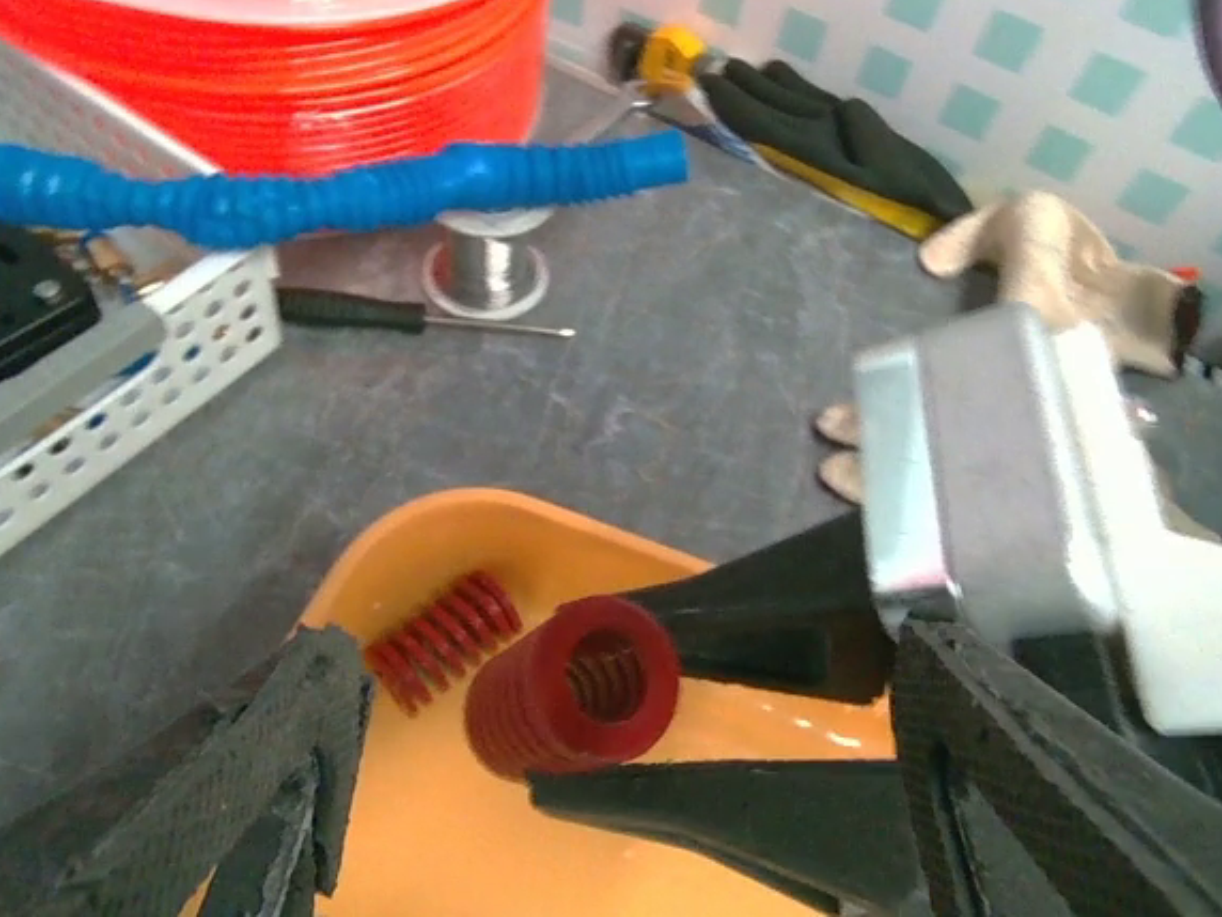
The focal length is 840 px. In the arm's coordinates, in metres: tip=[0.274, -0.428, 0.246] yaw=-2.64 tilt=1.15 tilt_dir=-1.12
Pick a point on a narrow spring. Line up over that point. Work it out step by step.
Narrow spring: at (473, 618)
Spot straight below the gripper: (596, 842)
Offset right in the image ≈ -0.039 m
Offset up in the image ≈ 0.104 m
Image right, in the arm's axes = (cos(yaw), sin(yaw)) = (cos(-2.64), sin(-2.64)) = (-0.877, -0.481)
Image up, in the arm's axes = (-sin(yaw), cos(yaw)) = (0.481, -0.877)
Move = offset right × image right + offset up × image up = -0.039 × (-0.877, -0.481) + 0.104 × (0.481, -0.877) = (0.084, -0.072) m
Goal = tip + move = (0.274, -0.428) + (0.084, -0.072) = (0.358, -0.500) m
Length of the move = √(0.084² + (-0.072)²) = 0.111 m
Already lined up (within 0.02 m)? 0.111 ≥ 0.02, so no
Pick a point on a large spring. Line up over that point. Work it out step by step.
Large spring: at (575, 697)
Spot straight below the gripper: (596, 842)
Offset right in the image ≈ -0.005 m
Offset up in the image ≈ 0.021 m
Image right, in the arm's axes = (cos(yaw), sin(yaw)) = (cos(-2.64), sin(-2.64)) = (-0.877, -0.481)
Image up, in the arm's axes = (-sin(yaw), cos(yaw)) = (0.481, -0.877)
Move = offset right × image right + offset up × image up = -0.005 × (-0.877, -0.481) + 0.021 × (0.481, -0.877) = (0.014, -0.016) m
Goal = tip + move = (0.274, -0.428) + (0.014, -0.016) = (0.288, -0.444) m
Length of the move = √(0.014² + (-0.016)²) = 0.021 m
Already lined up (within 0.02 m)? 0.021 ≥ 0.02, so no
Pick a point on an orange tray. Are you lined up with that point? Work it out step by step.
Orange tray: at (447, 841)
Spot straight below the gripper: (596, 842)
Offset right in the image ≈ -0.041 m
Offset up in the image ≈ 0.036 m
Image right, in the arm's axes = (cos(yaw), sin(yaw)) = (cos(-2.64), sin(-2.64)) = (-0.877, -0.481)
Image up, in the arm's axes = (-sin(yaw), cos(yaw)) = (0.481, -0.877)
Move = offset right × image right + offset up × image up = -0.041 × (-0.877, -0.481) + 0.036 × (0.481, -0.877) = (0.053, -0.012) m
Goal = tip + move = (0.274, -0.428) + (0.053, -0.012) = (0.327, -0.440) m
Length of the move = √(0.053² + (-0.012)²) = 0.054 m
Lined up (within 0.02 m)? 0.054 ≥ 0.02, so no
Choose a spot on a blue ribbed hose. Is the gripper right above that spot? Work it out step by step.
Blue ribbed hose: at (3, 180)
Spot straight below the gripper: (596, 842)
Offset right in the image ≈ -0.221 m
Offset up in the image ≈ 0.219 m
Image right, in the arm's axes = (cos(yaw), sin(yaw)) = (cos(-2.64), sin(-2.64)) = (-0.877, -0.481)
Image up, in the arm's axes = (-sin(yaw), cos(yaw)) = (0.481, -0.877)
Move = offset right × image right + offset up × image up = -0.221 × (-0.877, -0.481) + 0.219 × (0.481, -0.877) = (0.299, -0.086) m
Goal = tip + move = (0.274, -0.428) + (0.299, -0.086) = (0.573, -0.514) m
Length of the move = √(0.299² + (-0.086)²) = 0.311 m
Lined up (within 0.02 m)? 0.311 ≥ 0.02, so no
